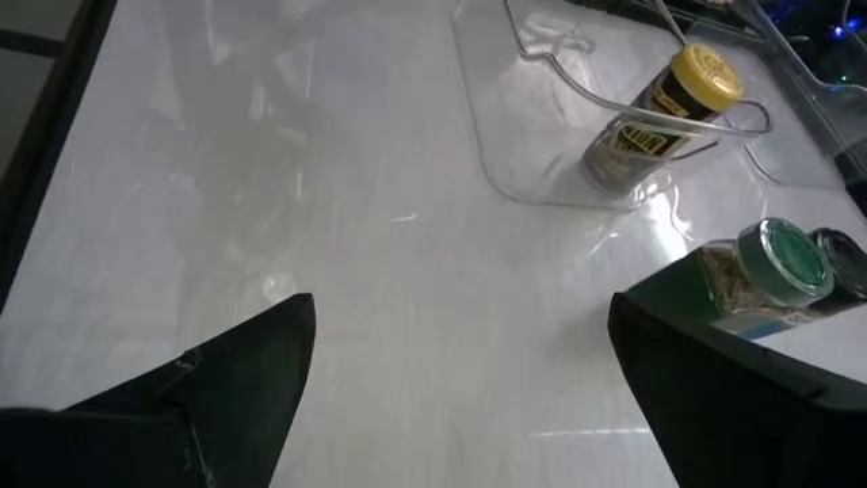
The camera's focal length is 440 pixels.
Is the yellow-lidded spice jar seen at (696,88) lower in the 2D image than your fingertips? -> no
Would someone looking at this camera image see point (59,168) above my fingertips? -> yes
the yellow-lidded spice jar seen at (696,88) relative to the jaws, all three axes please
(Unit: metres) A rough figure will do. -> 0.15 metres to the right; 0.05 metres up; 0.19 metres forward
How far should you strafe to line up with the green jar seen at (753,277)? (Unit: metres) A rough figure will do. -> 0.15 metres to the right
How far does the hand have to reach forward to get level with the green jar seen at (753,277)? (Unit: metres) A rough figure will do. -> ~0.10 metres
